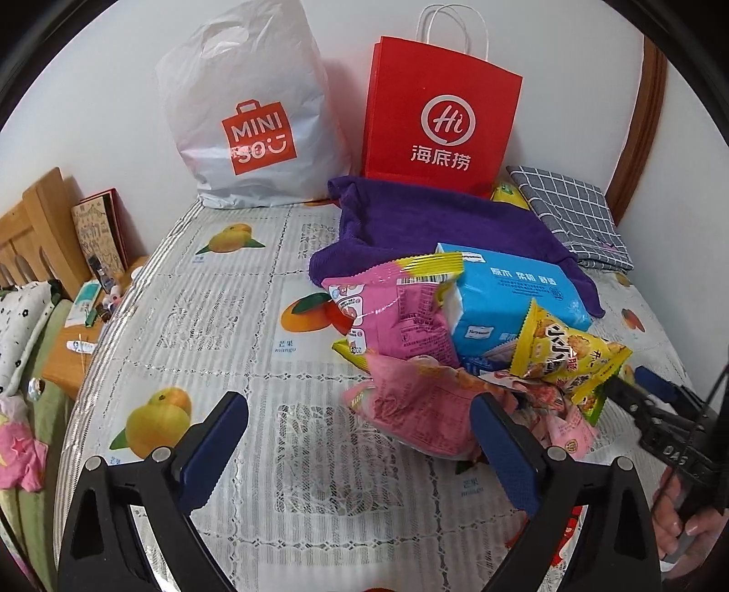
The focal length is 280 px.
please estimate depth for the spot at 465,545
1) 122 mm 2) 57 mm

1

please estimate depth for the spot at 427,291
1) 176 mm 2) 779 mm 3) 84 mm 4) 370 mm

1

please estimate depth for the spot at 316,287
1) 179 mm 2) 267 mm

2

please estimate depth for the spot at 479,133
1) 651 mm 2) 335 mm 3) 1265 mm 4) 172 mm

2

